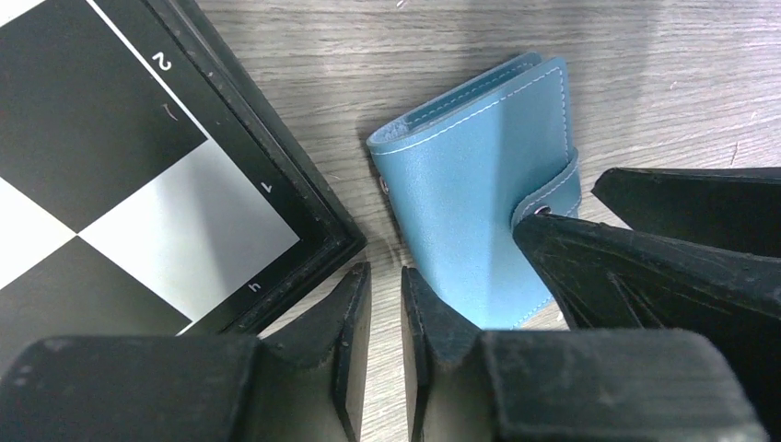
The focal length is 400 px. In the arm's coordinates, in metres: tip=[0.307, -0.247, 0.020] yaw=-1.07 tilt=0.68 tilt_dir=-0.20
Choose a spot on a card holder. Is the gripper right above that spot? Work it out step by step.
Card holder: pixel (475, 154)
Where the gripper would land: (376, 265)
Error right in the image ≈ 0.024 m
Error up in the image ≈ 0.045 m
Image right, in the arm's axes = (cos(yaw), sin(yaw)) = (cos(-1.07), sin(-1.07)) = (0.480, -0.877)
Image up, in the arm's axes = (-sin(yaw), cos(yaw)) = (0.877, 0.480)
Move = error right · image right + error up · image up = 0.024 · (0.480, -0.877) + 0.045 · (0.877, 0.480) = (0.051, 0.001) m
Target = tip + move = (0.307, -0.247) + (0.051, 0.001) = (0.358, -0.246) m
Distance to move = √(0.051² + 0.001²) = 0.051 m
Lined up (within 0.02 m)? 0.051 ≥ 0.02, so no
